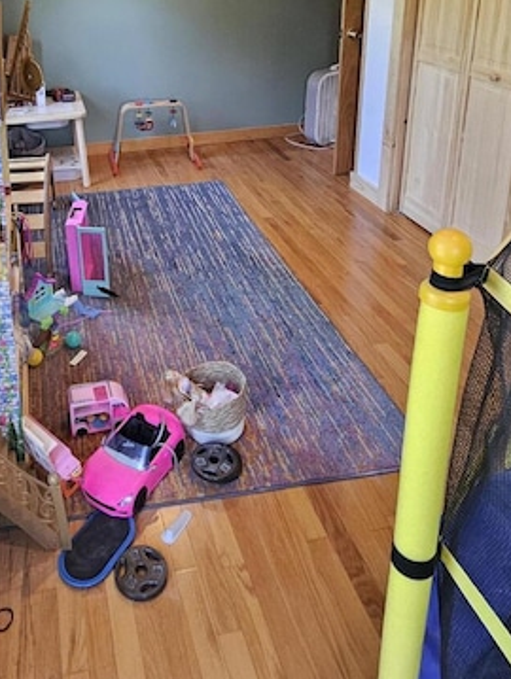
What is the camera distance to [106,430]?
229 centimetres

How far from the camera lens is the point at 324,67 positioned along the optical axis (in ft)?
16.1

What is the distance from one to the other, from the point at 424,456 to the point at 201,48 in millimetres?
4113

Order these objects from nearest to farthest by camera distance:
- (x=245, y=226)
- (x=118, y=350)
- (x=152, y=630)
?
(x=152, y=630) < (x=118, y=350) < (x=245, y=226)

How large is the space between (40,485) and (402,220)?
2.64m

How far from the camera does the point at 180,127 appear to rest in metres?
4.69

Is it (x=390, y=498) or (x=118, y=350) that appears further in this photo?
(x=118, y=350)

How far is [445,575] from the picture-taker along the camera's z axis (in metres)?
1.25

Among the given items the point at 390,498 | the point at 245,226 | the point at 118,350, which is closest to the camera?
the point at 390,498

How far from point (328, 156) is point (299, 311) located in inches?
84.3

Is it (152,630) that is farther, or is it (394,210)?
(394,210)

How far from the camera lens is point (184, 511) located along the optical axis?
2.08 m

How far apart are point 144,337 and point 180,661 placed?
1.25 meters

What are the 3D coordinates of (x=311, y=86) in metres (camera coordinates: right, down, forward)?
(0.43, -1.89, 4.72)

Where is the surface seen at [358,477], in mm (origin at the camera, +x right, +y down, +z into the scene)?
(277, 367, 2261)

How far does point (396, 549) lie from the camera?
3.92ft

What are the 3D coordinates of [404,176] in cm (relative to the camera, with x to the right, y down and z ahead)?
(81, -94, 379)

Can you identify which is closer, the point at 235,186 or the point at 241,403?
the point at 241,403

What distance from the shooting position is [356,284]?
10.6ft

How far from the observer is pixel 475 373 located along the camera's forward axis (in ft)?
3.73

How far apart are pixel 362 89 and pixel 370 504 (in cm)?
264

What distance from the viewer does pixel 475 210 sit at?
3291mm

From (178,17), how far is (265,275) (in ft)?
7.45
